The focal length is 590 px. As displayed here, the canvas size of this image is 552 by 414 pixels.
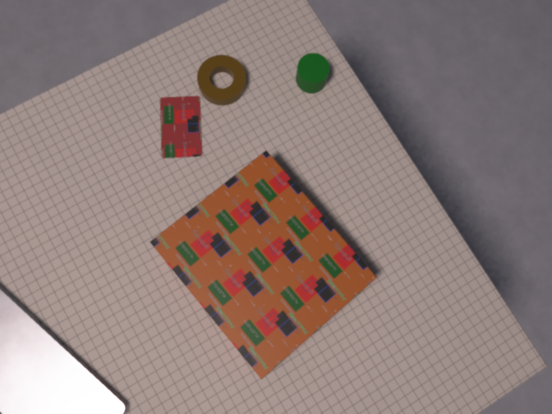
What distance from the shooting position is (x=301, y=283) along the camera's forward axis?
2.278 feet

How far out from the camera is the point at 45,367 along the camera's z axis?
0.711 meters

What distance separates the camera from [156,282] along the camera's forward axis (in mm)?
749

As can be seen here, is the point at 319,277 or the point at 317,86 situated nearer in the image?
the point at 319,277

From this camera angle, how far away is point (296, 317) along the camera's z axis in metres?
0.686

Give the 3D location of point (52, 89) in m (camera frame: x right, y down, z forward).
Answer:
(-0.300, -0.157, 0.800)

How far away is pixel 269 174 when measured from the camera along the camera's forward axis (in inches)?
28.43

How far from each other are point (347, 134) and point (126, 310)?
0.368m

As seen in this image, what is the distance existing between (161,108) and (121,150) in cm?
7.8

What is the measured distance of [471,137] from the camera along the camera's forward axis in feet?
5.740

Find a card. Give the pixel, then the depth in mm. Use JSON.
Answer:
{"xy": [181, 126], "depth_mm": 794}

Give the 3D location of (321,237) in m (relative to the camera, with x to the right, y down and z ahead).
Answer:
(0.055, 0.037, 0.707)

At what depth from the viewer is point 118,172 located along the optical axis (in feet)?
2.554

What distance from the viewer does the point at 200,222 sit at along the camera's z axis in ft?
2.317

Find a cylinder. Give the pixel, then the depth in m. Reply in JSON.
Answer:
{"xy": [312, 72], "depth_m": 0.781}

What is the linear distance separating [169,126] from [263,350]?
1.056 ft

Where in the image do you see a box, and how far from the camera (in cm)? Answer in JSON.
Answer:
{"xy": [263, 263], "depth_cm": 69.8}

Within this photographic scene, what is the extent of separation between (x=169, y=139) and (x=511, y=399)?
4.188ft

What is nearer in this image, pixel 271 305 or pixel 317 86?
pixel 271 305
